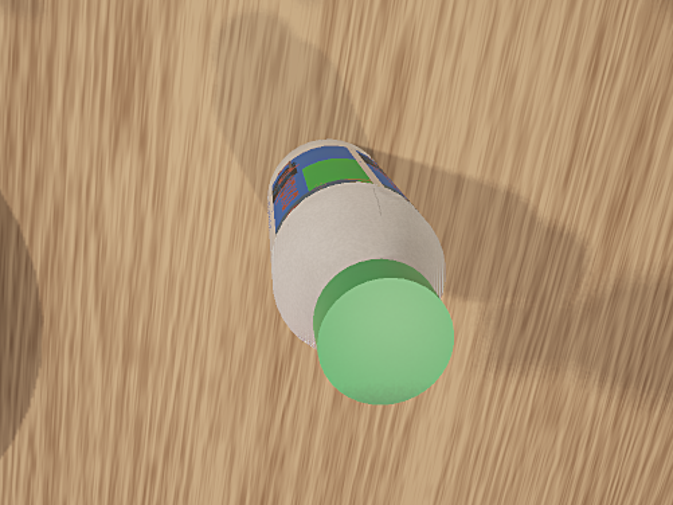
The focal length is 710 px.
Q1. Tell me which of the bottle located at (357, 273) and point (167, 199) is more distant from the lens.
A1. Looks like point (167, 199).

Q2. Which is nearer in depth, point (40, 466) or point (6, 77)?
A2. Point (6, 77) is in front.

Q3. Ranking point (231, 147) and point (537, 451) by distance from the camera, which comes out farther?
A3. Point (537, 451) sits farther back.

